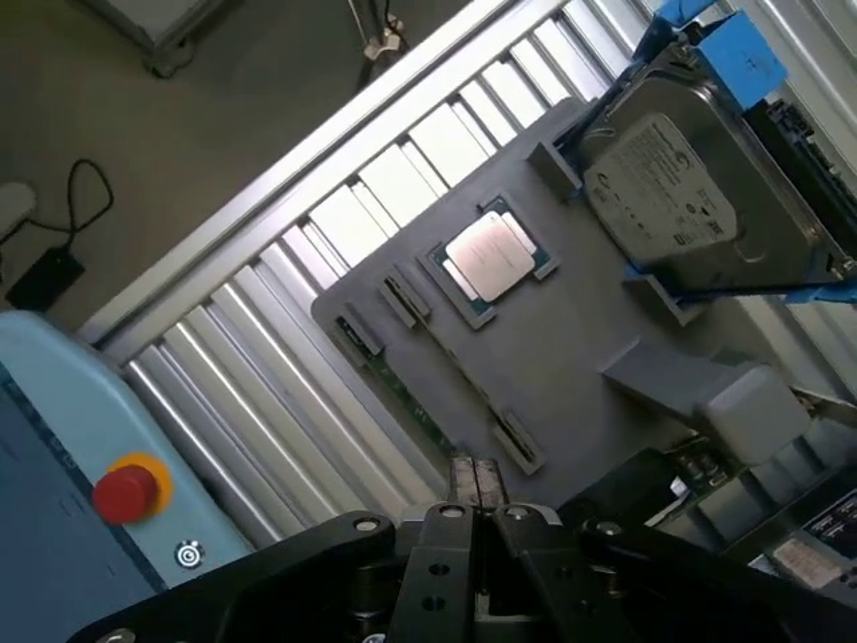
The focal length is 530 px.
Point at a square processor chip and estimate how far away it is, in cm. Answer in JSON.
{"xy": [489, 259], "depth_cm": 30.5}
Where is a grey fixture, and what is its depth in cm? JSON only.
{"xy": [589, 414], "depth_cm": 32.3}
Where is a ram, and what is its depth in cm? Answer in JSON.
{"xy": [409, 393], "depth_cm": 32.4}
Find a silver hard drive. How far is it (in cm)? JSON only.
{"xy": [682, 188], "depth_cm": 21.6}
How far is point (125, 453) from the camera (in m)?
0.30
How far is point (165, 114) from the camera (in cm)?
116.9
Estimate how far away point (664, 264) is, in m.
0.28
